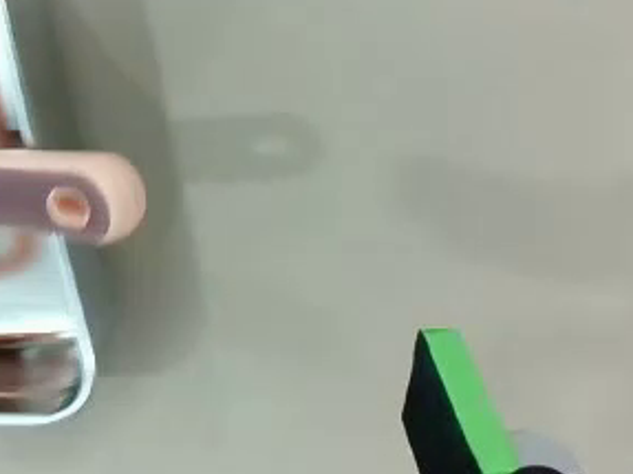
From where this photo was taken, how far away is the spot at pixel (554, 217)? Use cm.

29.5 centimeters.

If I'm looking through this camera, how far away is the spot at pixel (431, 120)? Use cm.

28.4 centimeters.

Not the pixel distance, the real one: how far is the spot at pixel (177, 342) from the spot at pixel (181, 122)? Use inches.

3.8 inches.

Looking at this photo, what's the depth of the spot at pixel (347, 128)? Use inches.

11.4 inches.

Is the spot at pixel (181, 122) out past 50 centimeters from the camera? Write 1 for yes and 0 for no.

0

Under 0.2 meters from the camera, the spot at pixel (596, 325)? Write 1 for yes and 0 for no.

0

